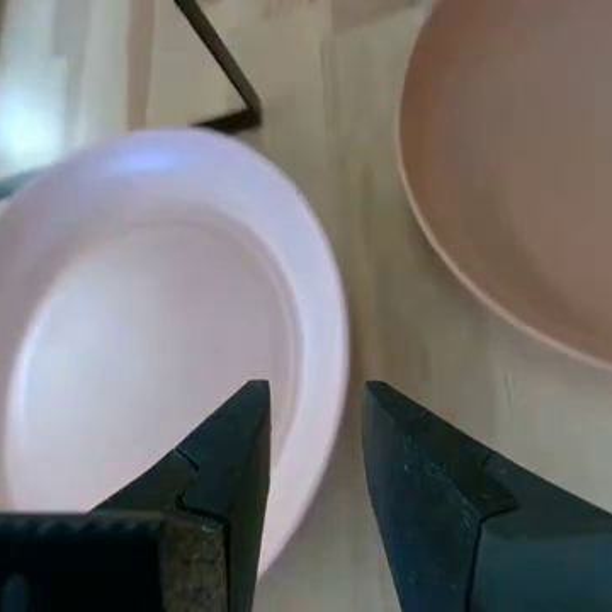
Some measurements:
Someone sees this photo directly on a screen. Which half, left or right, should they look at to find the part of the terracotta plate seen at (x=606, y=116)?
a: left
b: right
b
If the camera turned toward the terracotta plate seen at (x=606, y=116) and badly overshot, from which edge of the view would the terracotta plate seen at (x=606, y=116) leave, right or left?
a: left
b: right
a
